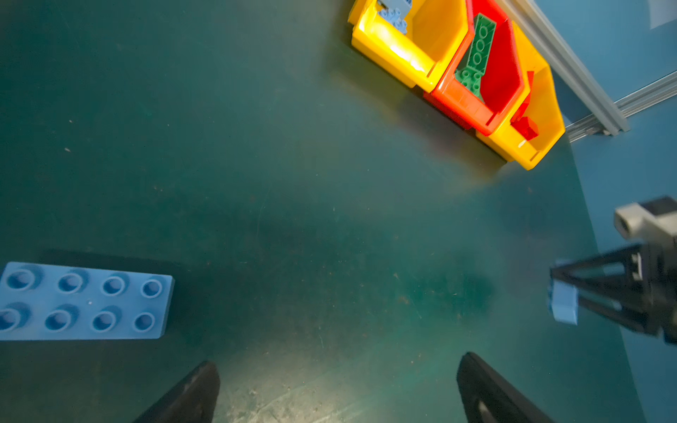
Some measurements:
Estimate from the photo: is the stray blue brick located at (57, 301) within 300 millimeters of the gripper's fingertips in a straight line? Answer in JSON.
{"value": true}

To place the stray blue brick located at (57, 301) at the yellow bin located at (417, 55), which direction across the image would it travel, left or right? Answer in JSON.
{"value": "right"}

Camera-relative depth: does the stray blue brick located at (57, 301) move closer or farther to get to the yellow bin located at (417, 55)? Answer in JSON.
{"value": "farther"}

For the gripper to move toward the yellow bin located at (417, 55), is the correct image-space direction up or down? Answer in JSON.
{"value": "up"}

